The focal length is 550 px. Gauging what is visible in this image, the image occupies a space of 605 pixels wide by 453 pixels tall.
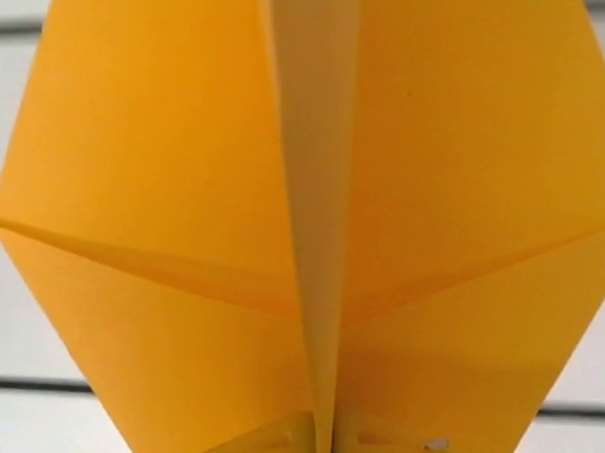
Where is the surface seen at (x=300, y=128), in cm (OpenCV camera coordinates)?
(0.0, -1.4, 8.1)

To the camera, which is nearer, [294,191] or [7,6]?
[294,191]

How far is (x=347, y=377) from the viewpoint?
8.2 centimetres

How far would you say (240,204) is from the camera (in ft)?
0.273

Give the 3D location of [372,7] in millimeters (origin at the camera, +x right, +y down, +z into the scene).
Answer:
(10, -32, 81)

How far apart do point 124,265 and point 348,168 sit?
3.7 centimetres

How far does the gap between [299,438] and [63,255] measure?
0.044m

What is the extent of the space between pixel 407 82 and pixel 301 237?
0.091ft

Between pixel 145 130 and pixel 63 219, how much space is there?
18 millimetres

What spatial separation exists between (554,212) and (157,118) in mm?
61

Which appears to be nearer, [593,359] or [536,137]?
[536,137]

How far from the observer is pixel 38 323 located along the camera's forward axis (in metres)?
0.158

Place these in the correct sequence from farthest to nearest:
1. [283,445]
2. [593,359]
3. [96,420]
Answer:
[96,420] → [593,359] → [283,445]

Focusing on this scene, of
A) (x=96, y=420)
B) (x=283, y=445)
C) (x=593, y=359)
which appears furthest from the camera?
(x=96, y=420)

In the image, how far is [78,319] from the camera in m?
0.087

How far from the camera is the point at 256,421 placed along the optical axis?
90 mm

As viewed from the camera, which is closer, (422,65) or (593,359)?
(422,65)

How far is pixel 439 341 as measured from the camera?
82 mm

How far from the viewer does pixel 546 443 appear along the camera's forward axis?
14.0cm

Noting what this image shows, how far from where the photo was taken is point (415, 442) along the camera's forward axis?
0.075 metres

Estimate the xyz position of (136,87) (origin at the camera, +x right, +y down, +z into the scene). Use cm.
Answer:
(-2.5, -2.1, 8.4)

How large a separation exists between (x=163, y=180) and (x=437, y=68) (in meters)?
0.044

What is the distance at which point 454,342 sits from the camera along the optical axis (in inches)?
3.25
